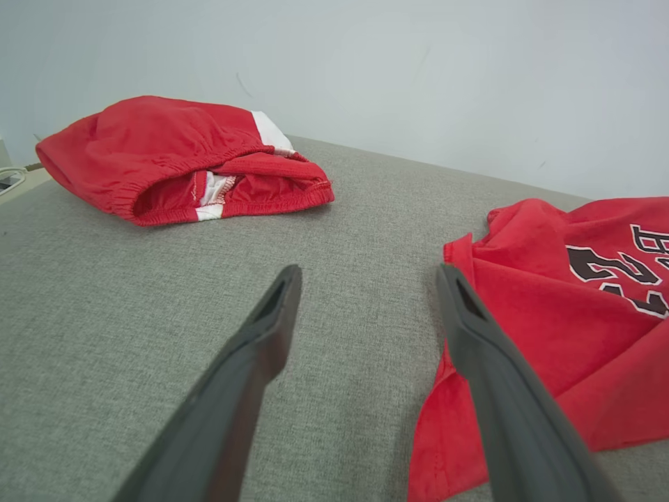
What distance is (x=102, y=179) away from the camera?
9.36 inches

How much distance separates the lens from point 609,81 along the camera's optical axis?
1.609 ft

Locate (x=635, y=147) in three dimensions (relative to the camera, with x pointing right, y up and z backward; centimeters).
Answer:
(52.1, 18.0, -53.4)

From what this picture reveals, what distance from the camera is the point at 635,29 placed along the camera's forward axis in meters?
0.45

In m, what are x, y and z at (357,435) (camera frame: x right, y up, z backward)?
(0.011, -0.088, -0.164)

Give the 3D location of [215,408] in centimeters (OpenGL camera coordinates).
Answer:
(-2.2, -2.9, -6.4)

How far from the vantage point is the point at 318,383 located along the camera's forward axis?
179 mm

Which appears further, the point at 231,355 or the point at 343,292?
the point at 343,292

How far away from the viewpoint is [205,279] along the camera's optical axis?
0.720 ft

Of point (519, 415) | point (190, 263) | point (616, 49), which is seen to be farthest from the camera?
point (616, 49)

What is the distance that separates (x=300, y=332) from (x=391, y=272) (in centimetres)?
7.7

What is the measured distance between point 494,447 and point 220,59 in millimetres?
656

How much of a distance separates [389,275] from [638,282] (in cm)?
19.1

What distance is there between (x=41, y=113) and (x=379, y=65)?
2.125 feet

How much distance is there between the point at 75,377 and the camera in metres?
0.17

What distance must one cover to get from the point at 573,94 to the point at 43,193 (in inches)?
27.38

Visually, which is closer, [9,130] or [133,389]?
[133,389]

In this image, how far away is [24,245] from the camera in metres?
0.23

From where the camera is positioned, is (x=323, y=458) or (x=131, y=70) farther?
(x=131, y=70)

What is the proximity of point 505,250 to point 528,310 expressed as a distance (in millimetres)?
40

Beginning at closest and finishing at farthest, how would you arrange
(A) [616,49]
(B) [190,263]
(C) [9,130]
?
(B) [190,263]
(A) [616,49]
(C) [9,130]

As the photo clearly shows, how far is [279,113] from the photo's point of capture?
0.60m

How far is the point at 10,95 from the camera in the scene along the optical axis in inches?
25.87
